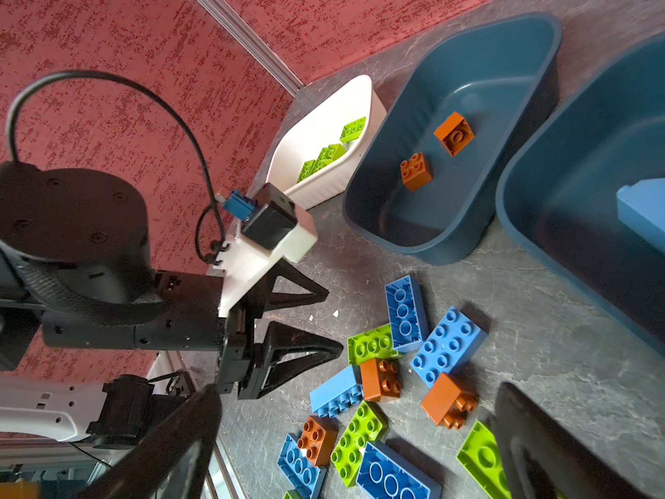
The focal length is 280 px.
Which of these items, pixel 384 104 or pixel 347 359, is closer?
pixel 347 359

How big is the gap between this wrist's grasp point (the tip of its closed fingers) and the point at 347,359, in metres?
0.244

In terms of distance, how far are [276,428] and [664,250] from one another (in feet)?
1.344

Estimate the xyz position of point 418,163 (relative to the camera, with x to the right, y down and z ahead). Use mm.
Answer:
(105, -98, 329)

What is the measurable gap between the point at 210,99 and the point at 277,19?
0.250 meters

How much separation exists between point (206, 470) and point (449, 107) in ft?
1.336

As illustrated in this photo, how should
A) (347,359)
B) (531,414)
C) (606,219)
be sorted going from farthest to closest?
(347,359), (606,219), (531,414)

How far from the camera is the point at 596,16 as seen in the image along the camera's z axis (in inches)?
10.32

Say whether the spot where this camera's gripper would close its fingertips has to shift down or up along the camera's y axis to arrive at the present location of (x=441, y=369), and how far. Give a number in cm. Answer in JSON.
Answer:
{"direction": "down", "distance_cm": 4.6}

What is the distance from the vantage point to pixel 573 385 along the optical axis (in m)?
0.182

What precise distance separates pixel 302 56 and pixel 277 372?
754 millimetres

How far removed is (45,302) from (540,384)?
31.3 cm

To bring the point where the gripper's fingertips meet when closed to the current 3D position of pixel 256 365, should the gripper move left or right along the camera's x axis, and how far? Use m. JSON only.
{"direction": "left", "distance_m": 0.062}

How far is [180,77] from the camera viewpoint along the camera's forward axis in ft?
2.286

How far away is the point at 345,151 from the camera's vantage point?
1.603 ft

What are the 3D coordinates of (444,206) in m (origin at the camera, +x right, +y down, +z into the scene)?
(0.128, -0.046, 0.308)

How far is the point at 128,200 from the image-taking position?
17.0cm

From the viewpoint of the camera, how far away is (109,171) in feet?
2.145

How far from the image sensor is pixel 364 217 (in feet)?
1.141

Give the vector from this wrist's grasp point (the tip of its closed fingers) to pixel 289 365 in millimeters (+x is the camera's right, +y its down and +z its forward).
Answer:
(-42, 44, 149)

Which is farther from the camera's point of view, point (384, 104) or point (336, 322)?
point (384, 104)

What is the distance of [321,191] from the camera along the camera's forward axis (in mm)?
455

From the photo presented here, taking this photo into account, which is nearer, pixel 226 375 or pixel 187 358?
pixel 226 375

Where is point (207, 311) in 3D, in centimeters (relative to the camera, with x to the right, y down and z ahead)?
(-9.4, 4.4, 22.2)

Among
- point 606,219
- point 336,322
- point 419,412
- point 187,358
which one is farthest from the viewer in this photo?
point 187,358

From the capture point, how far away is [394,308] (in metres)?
0.291

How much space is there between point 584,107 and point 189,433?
0.289 metres
